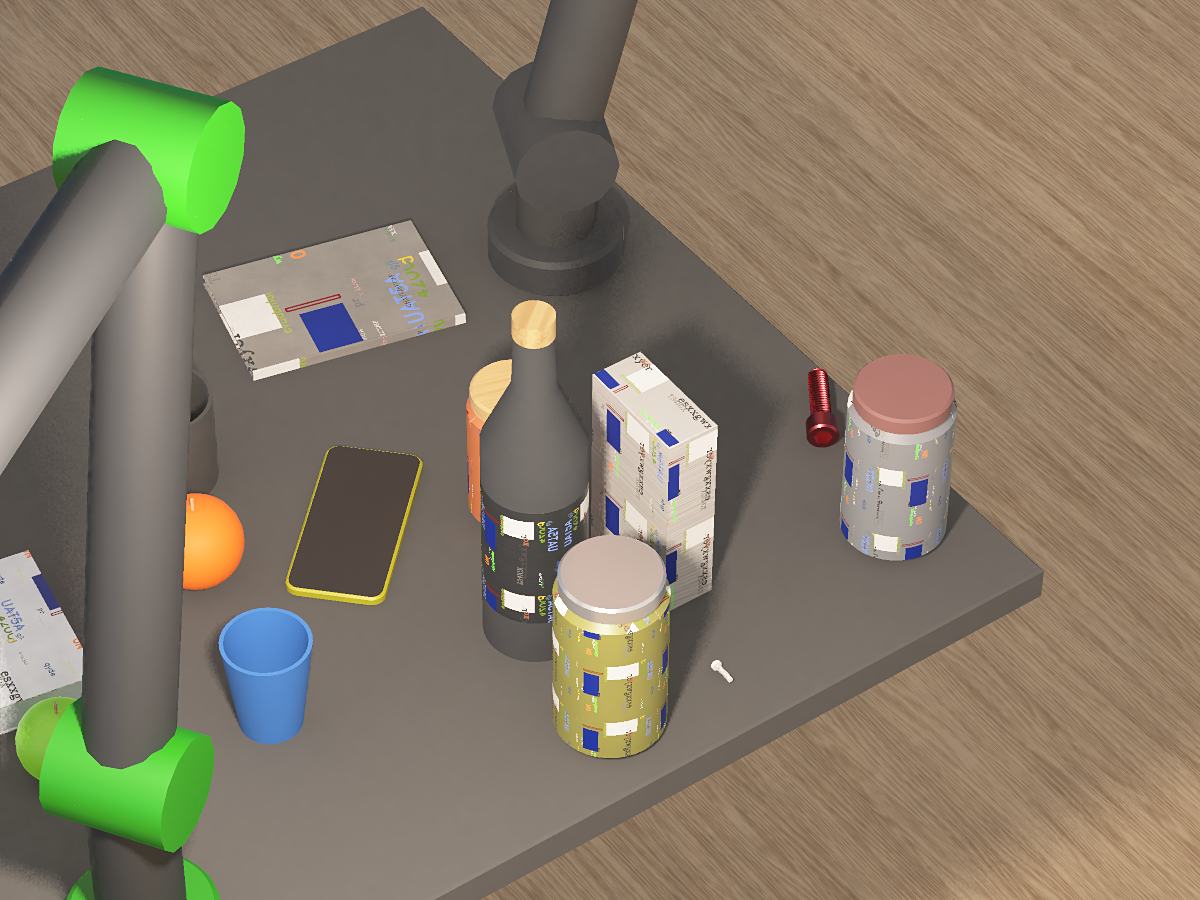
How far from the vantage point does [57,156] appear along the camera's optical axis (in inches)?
93.61

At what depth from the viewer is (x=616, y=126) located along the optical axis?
479.0 cm

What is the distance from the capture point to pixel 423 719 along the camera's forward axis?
2903mm

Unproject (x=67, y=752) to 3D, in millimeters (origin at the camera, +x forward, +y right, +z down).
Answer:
(2612, -338, 192)

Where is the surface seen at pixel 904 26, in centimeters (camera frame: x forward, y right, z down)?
(492.9, 36.5, -50.8)

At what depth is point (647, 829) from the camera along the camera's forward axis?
13.187 ft

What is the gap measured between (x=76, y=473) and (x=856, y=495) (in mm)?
586

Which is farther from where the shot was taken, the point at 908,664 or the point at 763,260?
the point at 763,260

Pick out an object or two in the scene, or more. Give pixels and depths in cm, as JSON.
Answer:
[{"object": "book", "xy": [333, 299], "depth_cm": 320.6}, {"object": "bolt", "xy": [820, 411], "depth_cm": 310.5}]

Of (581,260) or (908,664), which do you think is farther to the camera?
(581,260)

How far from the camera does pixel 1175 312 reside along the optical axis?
4566 millimetres

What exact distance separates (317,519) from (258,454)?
9.1cm

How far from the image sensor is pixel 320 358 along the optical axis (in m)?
3.165

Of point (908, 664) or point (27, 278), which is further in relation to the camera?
point (908, 664)

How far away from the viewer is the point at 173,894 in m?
2.698

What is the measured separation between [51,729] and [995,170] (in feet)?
7.064

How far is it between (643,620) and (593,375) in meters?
0.214

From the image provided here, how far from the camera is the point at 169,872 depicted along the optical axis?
2.681 metres
